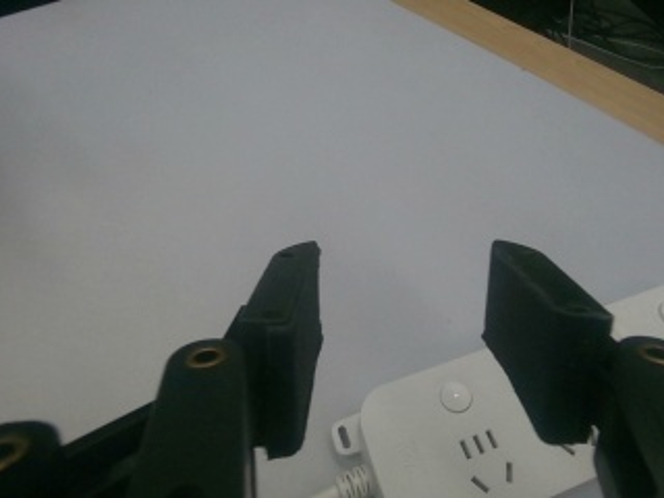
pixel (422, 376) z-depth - 20.8 centimeters
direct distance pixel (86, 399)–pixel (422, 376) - 17.3 centimeters
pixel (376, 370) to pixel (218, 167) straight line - 19.2 centimeters
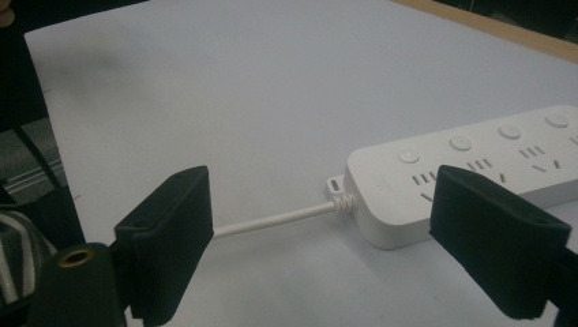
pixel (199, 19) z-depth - 46.9 centimeters
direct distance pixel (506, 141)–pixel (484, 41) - 23.6 centimeters
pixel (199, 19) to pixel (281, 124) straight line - 29.5 centimeters
